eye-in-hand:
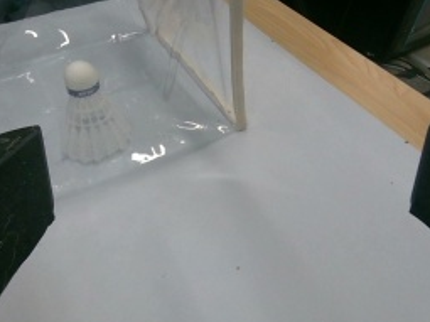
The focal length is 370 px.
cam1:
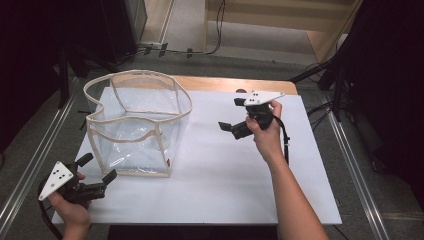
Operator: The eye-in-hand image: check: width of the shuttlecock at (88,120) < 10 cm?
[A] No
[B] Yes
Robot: B
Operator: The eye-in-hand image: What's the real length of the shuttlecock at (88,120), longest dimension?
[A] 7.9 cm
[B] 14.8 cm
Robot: A
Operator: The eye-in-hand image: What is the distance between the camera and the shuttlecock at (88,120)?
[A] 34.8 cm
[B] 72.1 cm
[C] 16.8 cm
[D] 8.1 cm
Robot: A
